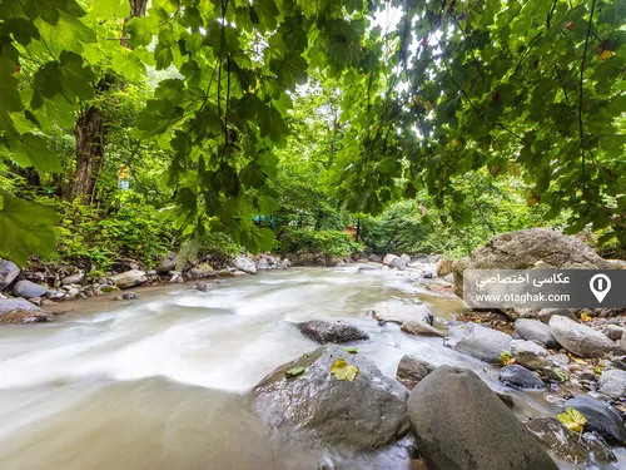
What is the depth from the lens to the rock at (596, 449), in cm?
193.3
